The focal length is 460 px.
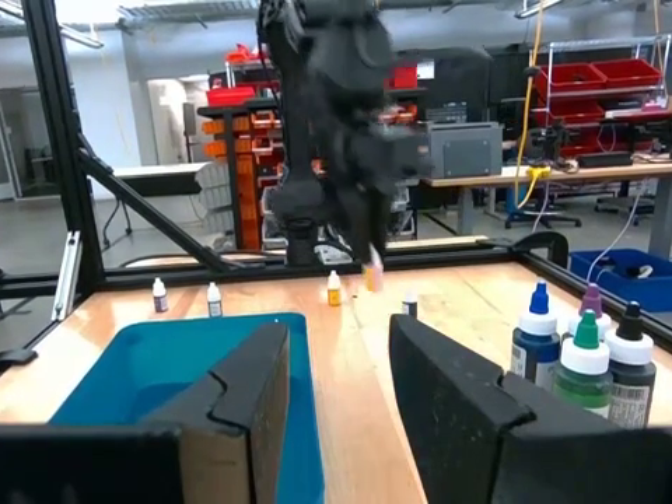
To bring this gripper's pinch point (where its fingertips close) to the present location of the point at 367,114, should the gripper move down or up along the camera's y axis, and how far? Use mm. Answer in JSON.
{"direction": "up", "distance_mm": 140}

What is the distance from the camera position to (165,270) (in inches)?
31.25

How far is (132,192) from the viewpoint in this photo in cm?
72.0

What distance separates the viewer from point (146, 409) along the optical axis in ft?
1.381

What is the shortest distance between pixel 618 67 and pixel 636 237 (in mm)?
1380

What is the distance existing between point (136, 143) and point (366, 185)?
4.646m

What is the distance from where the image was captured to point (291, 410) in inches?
16.27

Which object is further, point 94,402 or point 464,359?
point 94,402

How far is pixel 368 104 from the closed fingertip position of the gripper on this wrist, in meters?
0.316

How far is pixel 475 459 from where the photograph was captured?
67 mm

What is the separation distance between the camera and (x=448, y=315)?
0.600 meters

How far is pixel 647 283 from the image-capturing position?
246.3 centimetres

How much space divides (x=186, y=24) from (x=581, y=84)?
363.6cm

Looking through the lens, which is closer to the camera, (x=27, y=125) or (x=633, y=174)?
(x=633, y=174)

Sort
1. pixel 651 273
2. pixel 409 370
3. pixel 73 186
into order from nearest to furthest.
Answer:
pixel 409 370 → pixel 73 186 → pixel 651 273

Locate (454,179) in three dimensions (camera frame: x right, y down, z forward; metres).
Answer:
(0.599, -0.369, 2.343)

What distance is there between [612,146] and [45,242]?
457.0 centimetres

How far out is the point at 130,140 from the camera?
14.511ft

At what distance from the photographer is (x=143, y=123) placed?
14.594ft

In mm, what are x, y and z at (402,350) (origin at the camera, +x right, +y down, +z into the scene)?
(14, 20, 94)

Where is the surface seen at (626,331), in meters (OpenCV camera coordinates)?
(0.203, 0.056, 0.328)

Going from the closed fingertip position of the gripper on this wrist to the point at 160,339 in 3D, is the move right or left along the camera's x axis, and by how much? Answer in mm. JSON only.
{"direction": "left", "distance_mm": 187}

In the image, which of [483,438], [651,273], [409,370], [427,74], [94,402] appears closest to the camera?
[483,438]

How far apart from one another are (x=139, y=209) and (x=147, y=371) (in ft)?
1.167

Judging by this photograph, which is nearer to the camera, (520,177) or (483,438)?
(483,438)

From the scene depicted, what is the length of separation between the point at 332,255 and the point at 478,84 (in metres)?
3.949

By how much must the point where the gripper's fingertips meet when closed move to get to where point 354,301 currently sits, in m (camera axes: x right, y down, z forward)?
(0.025, 0.054, 0.553)
